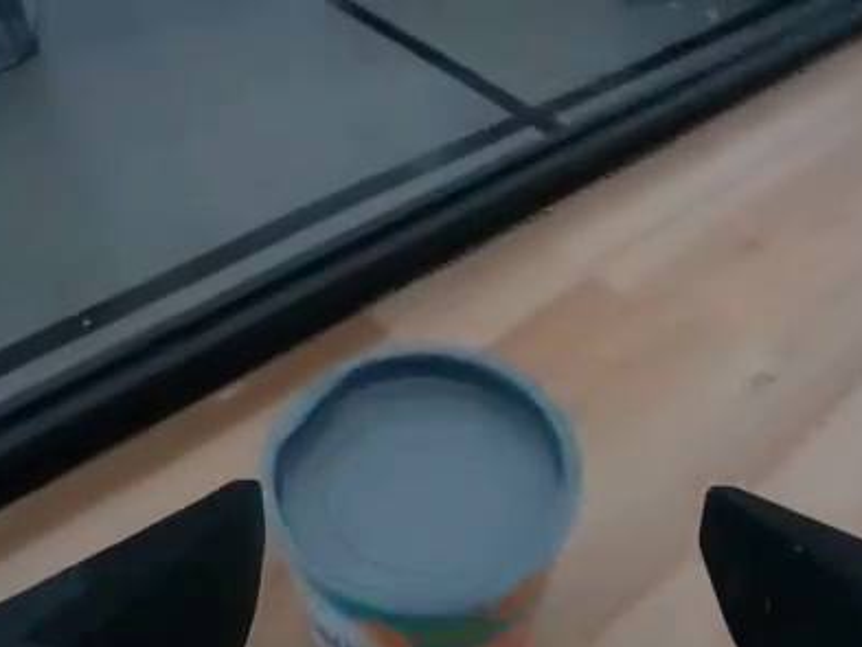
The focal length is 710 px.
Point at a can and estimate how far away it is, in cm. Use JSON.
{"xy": [422, 457], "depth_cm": 15.0}
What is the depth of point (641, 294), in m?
0.261
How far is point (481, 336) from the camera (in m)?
0.247
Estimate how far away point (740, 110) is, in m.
0.344
